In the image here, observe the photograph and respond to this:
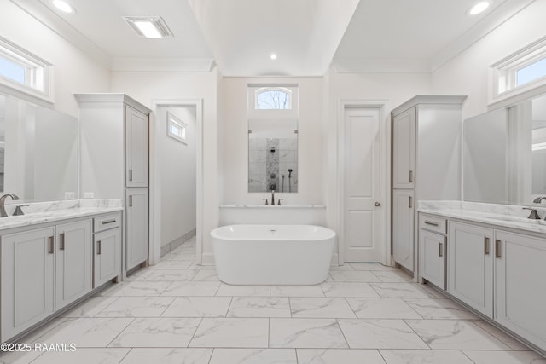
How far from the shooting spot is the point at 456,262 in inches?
90.0

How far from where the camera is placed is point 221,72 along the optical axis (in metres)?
3.80

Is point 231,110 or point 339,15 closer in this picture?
point 339,15

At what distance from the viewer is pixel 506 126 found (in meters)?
2.38

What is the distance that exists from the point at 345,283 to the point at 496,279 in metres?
1.37

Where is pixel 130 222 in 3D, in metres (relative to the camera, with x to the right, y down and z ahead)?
(-1.78, 0.51, 3.01)

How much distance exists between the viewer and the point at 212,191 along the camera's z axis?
3.45 m

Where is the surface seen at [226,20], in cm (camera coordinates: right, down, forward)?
(-64, -220, 328)

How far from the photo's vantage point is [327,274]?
9.27 feet

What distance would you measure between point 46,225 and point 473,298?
361 cm

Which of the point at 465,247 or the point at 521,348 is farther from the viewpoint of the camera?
the point at 465,247

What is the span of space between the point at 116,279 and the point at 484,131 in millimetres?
4435

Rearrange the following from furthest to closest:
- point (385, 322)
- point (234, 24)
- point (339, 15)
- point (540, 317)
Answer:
point (234, 24) > point (339, 15) > point (385, 322) > point (540, 317)

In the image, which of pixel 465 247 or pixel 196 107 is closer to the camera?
pixel 465 247

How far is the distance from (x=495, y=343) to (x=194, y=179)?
5.14m

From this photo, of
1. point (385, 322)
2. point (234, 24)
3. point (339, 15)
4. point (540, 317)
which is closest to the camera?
point (540, 317)

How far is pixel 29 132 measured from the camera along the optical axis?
2.31 meters

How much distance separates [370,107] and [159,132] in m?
3.11

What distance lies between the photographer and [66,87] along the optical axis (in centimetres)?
275

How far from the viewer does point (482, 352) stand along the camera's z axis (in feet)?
5.49

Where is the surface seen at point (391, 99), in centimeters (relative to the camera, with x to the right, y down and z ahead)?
(169, -119, 344)

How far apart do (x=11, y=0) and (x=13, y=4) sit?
0.10 ft

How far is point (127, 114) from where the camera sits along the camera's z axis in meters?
2.94
